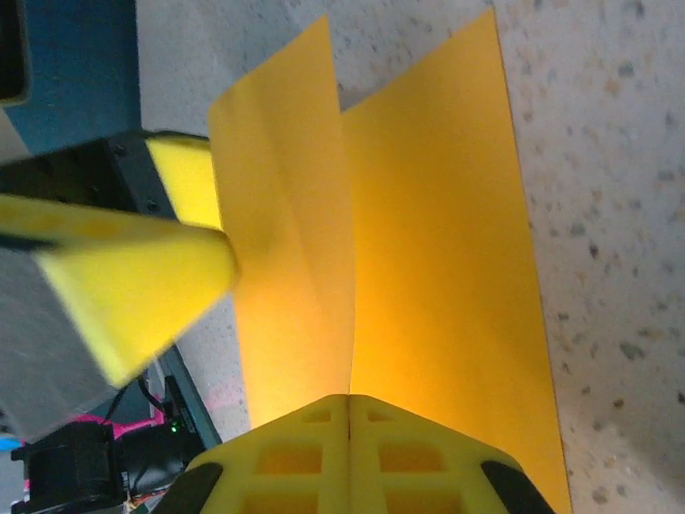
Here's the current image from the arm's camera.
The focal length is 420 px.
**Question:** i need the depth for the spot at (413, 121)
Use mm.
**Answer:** 127 millimeters, roughly.

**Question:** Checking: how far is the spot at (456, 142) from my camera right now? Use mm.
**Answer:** I'd estimate 115 millimeters.

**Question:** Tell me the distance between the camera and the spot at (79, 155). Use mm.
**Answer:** It's 161 millimeters away.

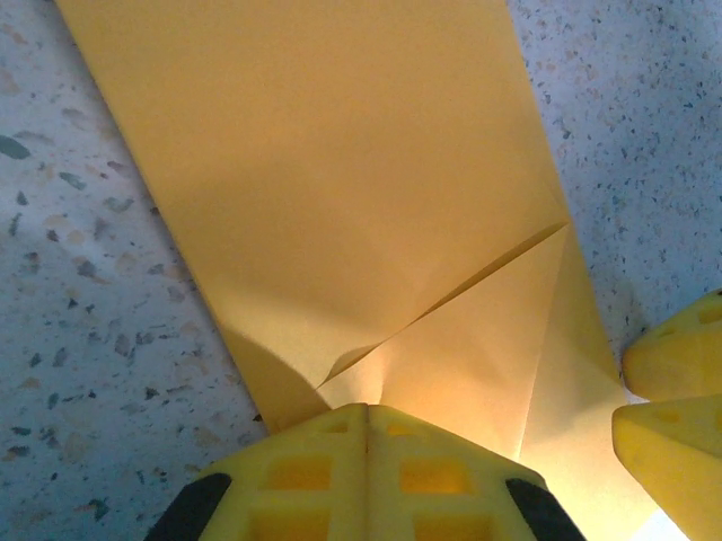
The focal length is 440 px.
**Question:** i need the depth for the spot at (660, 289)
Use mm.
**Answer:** 145 millimeters, roughly.

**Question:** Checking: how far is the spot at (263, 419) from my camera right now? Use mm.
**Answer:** I'd estimate 86 millimeters.

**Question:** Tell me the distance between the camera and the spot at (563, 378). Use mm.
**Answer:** It's 123 millimeters away.

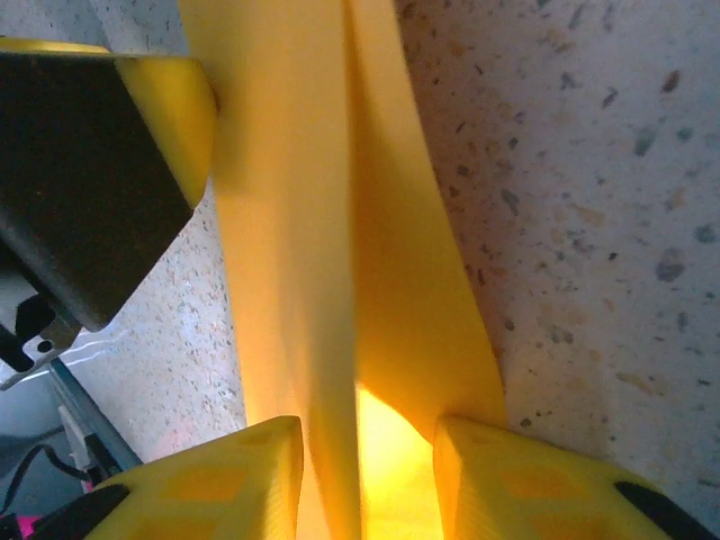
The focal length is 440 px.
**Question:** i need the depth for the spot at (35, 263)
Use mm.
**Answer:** 86 millimeters, roughly.

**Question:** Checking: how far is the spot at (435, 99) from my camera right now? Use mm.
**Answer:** I'd estimate 74 millimeters.

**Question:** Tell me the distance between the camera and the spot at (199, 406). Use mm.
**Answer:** It's 198 millimeters away.

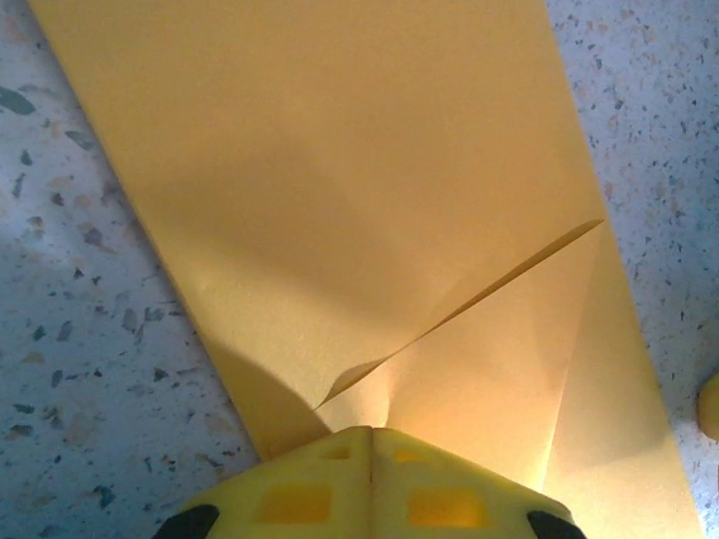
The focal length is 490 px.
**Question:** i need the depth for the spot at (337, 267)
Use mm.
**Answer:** 92 millimeters, roughly.

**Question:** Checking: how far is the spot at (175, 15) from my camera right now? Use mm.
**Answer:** I'd estimate 80 millimeters.

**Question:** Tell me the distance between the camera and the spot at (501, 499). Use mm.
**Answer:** It's 65 millimeters away.

